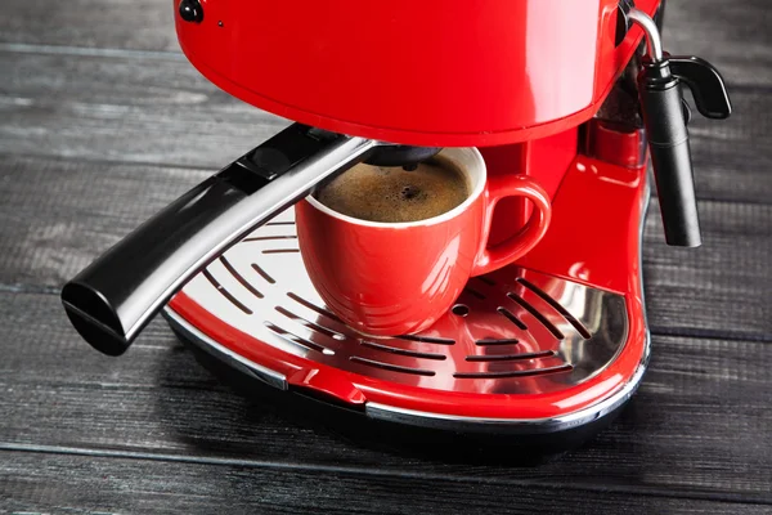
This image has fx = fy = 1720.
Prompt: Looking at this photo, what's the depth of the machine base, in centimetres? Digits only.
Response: 83.1

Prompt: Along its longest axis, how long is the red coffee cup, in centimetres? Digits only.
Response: 11.6

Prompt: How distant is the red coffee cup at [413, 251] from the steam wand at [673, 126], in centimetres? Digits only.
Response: 13.1

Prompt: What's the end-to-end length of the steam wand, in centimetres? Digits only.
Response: 10.6

